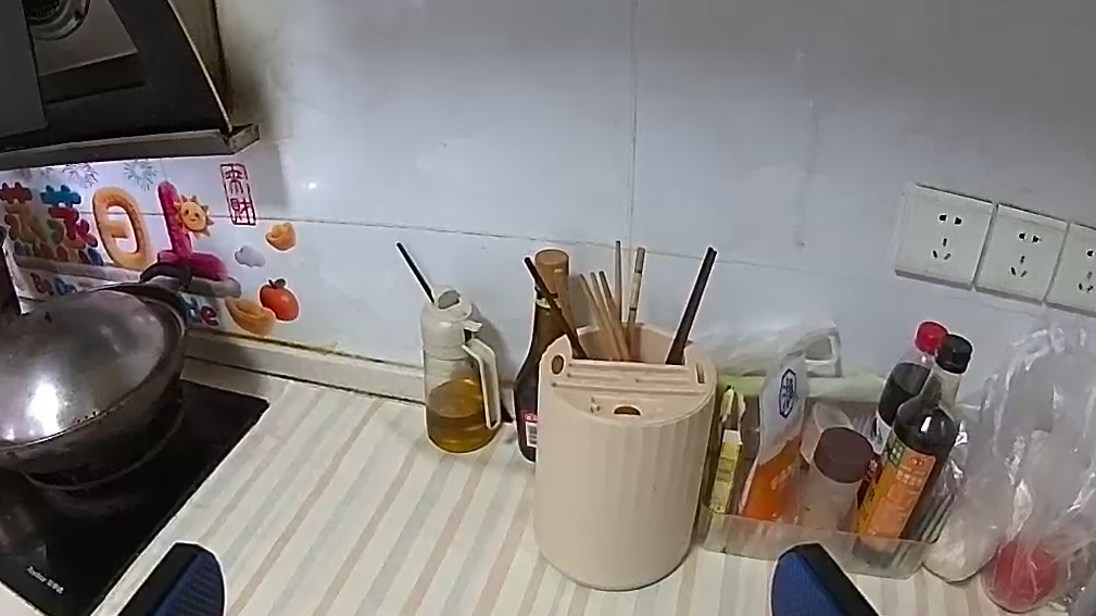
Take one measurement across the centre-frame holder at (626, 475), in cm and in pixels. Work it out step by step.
True size: about 13.7 cm
Edge pixels: (537, 460), (703, 481)
Apparent size = sqrt((703 - 537)^2 + (481 - 460)^2) = 167 px
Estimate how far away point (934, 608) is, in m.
0.498
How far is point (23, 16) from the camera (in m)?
0.410
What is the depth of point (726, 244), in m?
0.580
